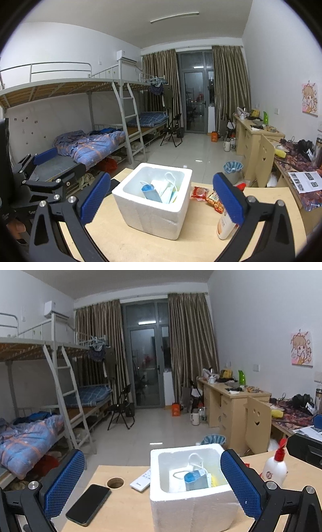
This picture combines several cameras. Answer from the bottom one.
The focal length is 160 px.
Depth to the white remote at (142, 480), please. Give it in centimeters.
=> The camera is 46.5 cm from the white remote at (142, 480).
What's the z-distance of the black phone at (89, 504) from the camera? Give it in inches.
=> 14.0 in from the camera.
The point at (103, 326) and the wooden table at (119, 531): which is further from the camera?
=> The point at (103, 326) is the farther one.
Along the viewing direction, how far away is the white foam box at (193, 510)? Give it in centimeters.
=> 23.3 cm or so.
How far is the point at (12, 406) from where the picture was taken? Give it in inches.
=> It's 62.7 in away.
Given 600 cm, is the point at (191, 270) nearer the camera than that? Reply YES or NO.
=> YES.
